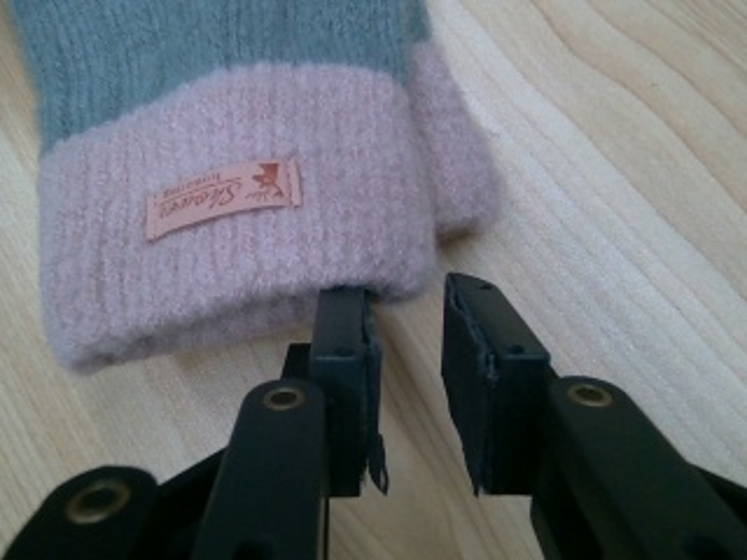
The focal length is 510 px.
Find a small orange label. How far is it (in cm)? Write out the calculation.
Pixel: (253, 185)
Opposite edges: (148, 213), (298, 177)
Size in pixels = sqrt((298 - 148)^2 + (213 - 177)^2) = 154 px
Actual size ≈ 2.7 cm
Depth = focal length * actual size / size in pixels = 510 * 2.7 / 154 = 8.9 cm
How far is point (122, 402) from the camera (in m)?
0.13
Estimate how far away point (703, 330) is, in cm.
12.7
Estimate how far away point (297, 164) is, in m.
0.09
